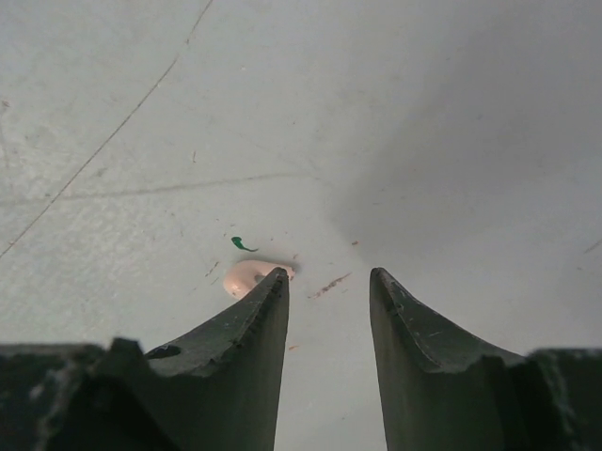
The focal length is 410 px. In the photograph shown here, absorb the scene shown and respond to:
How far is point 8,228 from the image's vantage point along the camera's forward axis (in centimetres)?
17.6

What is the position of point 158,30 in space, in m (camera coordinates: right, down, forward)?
(-0.051, -0.071, 0.150)

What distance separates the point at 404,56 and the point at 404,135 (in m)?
0.031

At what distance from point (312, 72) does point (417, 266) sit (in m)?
0.102

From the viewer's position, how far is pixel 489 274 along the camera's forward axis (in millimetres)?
198

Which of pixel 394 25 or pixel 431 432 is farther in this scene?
pixel 394 25

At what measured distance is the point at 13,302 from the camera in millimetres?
191

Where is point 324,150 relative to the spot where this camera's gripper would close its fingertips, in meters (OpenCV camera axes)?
(0.000, -0.049, 0.021)

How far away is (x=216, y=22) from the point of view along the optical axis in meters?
0.150

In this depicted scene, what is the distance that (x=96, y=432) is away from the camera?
37mm

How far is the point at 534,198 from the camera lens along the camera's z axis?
7.21 inches

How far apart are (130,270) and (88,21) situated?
101 millimetres

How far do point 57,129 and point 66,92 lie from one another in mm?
15

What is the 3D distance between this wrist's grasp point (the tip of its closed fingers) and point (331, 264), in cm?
4.2

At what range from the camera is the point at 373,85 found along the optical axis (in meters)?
0.161

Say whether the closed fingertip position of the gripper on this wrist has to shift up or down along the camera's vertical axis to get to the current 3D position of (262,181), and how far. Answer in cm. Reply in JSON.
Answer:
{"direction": "up", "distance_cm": 3.7}

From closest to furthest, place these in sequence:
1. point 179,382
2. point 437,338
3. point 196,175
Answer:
point 179,382 → point 437,338 → point 196,175

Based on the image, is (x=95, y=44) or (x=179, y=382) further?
(x=95, y=44)

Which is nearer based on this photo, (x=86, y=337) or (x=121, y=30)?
(x=121, y=30)

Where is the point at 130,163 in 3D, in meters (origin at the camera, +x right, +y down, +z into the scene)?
(-0.069, -0.025, 0.168)

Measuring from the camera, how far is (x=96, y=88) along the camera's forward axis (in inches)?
6.17

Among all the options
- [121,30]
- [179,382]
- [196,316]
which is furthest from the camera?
[196,316]

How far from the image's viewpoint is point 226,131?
0.165 meters

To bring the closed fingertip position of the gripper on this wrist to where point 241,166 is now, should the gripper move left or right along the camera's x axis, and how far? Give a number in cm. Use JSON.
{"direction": "left", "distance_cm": 3.4}

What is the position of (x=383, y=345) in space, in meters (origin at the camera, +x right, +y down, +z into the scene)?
(0.022, 0.032, 0.106)

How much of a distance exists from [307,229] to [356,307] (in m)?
0.050

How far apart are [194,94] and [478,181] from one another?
127mm
